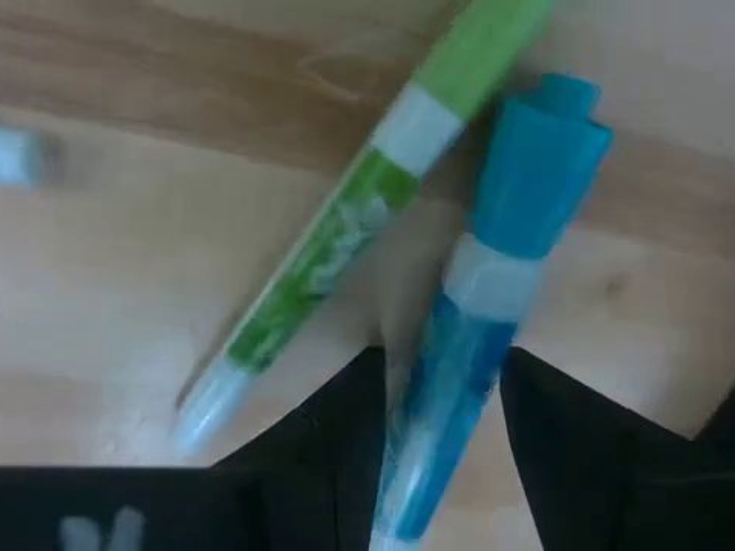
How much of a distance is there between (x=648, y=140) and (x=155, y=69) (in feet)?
0.292

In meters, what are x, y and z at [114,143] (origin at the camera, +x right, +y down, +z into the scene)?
(-0.042, -0.022, 0.086)

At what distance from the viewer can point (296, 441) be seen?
6.5 cm

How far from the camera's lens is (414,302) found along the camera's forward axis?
108mm

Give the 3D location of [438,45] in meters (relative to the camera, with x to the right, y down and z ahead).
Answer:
(0.011, -0.036, 0.078)

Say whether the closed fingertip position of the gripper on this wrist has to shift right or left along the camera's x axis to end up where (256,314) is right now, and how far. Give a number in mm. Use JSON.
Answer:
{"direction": "left", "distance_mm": 39}

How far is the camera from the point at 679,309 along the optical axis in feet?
0.381

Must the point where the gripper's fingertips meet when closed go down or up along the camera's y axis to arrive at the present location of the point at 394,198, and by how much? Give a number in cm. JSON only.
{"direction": "up", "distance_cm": 3.2}

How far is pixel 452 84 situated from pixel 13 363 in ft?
0.344

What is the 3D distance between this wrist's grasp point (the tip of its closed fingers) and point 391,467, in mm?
29

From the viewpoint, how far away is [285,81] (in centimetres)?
8.3

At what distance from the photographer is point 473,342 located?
0.094m

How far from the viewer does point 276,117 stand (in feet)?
0.280

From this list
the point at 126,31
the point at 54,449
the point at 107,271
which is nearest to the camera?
the point at 126,31

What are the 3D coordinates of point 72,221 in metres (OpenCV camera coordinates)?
(-0.053, -0.010, 0.093)

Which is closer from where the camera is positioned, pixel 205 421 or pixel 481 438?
pixel 205 421

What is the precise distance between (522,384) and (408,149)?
0.047 m

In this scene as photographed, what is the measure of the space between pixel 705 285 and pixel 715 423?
0.051 meters

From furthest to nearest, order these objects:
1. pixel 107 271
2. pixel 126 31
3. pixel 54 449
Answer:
pixel 54 449 > pixel 107 271 > pixel 126 31

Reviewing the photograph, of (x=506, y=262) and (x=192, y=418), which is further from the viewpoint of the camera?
(x=192, y=418)

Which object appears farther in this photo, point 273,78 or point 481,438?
point 481,438

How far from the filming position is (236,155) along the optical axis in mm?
88

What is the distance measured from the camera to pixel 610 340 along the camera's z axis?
11.9 centimetres

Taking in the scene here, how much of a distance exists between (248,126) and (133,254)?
0.034 metres

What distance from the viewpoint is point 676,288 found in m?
0.113

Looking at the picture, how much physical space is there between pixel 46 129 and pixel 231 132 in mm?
29

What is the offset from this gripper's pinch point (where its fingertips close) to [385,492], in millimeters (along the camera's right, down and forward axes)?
(-13, 33, 9)
